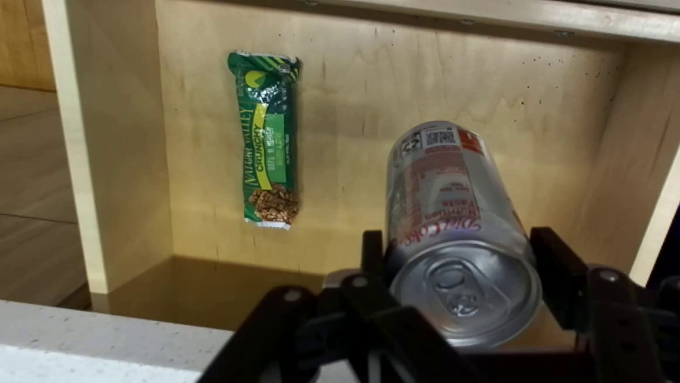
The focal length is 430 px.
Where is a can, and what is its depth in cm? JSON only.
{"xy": [460, 259], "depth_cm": 14.8}
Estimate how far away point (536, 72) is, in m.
0.311
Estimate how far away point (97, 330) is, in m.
0.250
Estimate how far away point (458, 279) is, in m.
0.151
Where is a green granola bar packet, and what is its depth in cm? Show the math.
Position in the image: (266, 72)
Edge pixels: (262, 226), (263, 54)
Span in pixels = √((263 − 262)² + (226 − 54)²) = 172 px
True span ≈ 12.7 cm
Distance = focal length × true span ÷ span in pixels = 430 × 12.7 ÷ 172 = 31.8 cm
